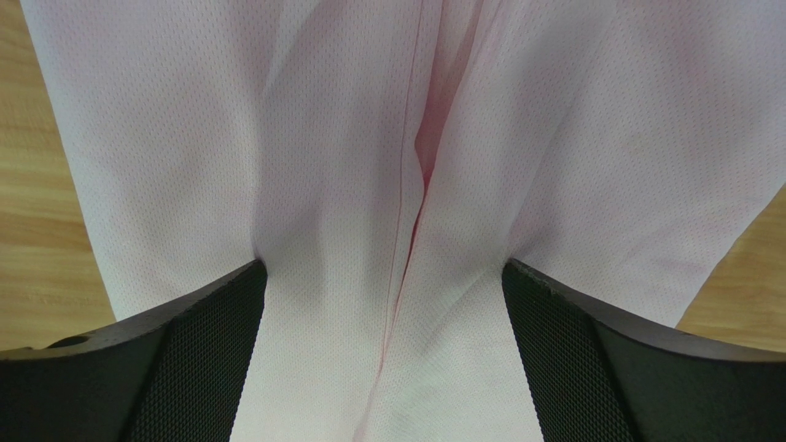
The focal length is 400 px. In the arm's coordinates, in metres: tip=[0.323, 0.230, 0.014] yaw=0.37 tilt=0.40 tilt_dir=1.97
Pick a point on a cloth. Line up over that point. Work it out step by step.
Cloth: at (383, 143)
Going straight down, the gripper lands at: (386, 265)
Error right in the image ≈ 0.000 m
Error up in the image ≈ 0.047 m
Image right, in the arm's axes = (cos(yaw), sin(yaw)) = (cos(0.37), sin(0.37)) = (0.932, 0.362)
Image up, in the arm's axes = (-sin(yaw), cos(yaw)) = (-0.362, 0.932)
Move = error right × image right + error up × image up = 0.000 × (0.932, 0.362) + 0.047 × (-0.362, 0.932) = (-0.017, 0.044) m
Target = tip + move = (0.323, 0.230) + (-0.017, 0.044) = (0.306, 0.274) m
Distance to move = √((-0.017)² + 0.044²) = 0.047 m
Lined up to begin with (within 0.02 m)? 0.047 ≥ 0.02, so no
